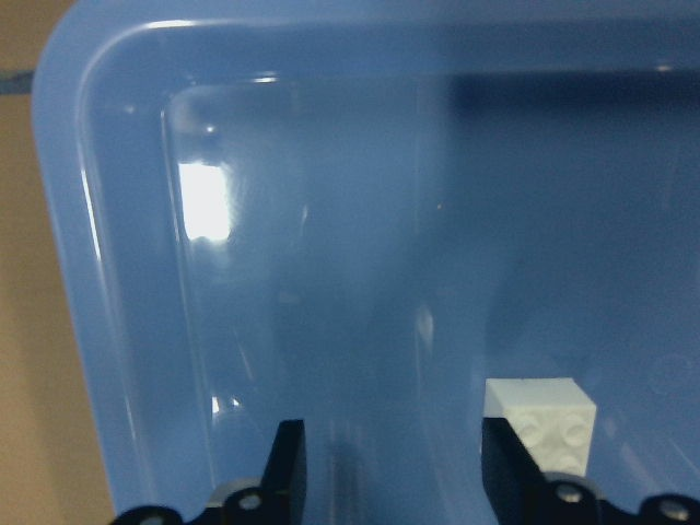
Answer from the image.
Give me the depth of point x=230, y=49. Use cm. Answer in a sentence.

Looking through the camera, point x=230, y=49 is about 13.6 centimetres away.

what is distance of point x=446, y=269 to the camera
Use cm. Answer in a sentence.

Relative to the camera, point x=446, y=269 sits at a depth of 17.5 centimetres.

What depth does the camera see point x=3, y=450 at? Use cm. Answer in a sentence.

Point x=3, y=450 sits 18.8 centimetres from the camera.

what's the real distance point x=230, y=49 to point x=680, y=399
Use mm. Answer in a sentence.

In the real scene, point x=230, y=49 and point x=680, y=399 are separated by 200 millimetres, point to point.

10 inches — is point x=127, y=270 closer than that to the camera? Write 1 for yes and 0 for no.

1

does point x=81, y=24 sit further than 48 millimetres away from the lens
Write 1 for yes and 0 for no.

1

